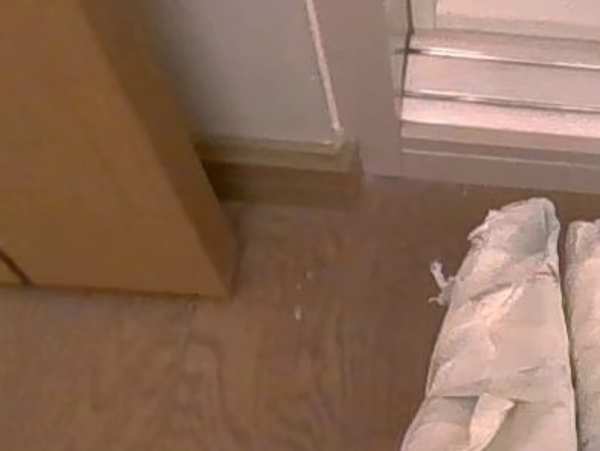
How far is the surface at 277,434 from the surface at 579,48 in inches?
14.7 inches

Distance of the surface at 240,303 from the lens in inches?
30.3 inches

what is distance of the surface at 277,434 to the camera
Use inches.
28.2 inches

How far is the surface at 525,63 from where the picture was taken in inches?
29.9 inches

How far is the surface at 238,71 from where the picture was taken in inches?
27.4 inches

How far is the surface at 579,48 from me, looking through this camera in inches?
29.8 inches

